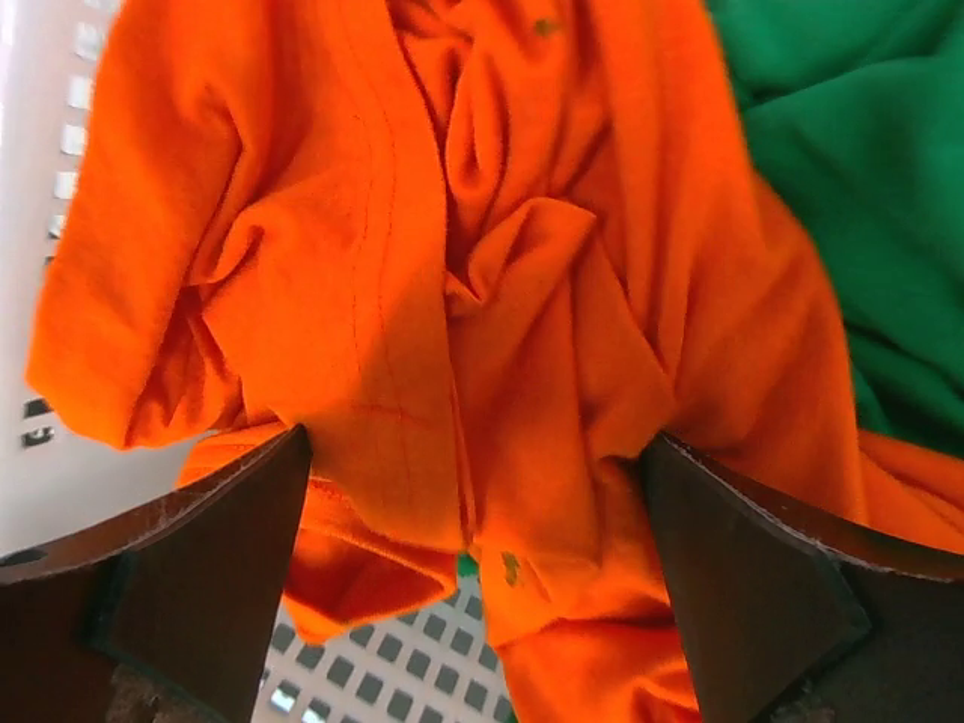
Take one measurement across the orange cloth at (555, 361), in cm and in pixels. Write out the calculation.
Real size ≈ 18.3 cm
Edge pixels: (30, 361), (847, 361)
Size in the image = 847 − 30 = 817 px
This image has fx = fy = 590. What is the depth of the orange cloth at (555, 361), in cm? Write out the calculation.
Depth = focal length × real size ÷ size in the image = 590 × 18.3 ÷ 817 = 13.2 cm
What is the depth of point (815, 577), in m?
0.071
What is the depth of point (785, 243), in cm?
11.8
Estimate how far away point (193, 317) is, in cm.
14.9
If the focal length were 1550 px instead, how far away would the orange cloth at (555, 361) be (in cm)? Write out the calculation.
Depth = focal length × real size ÷ size in the image = 1550 × 18.3 ÷ 817 = 34.7 cm
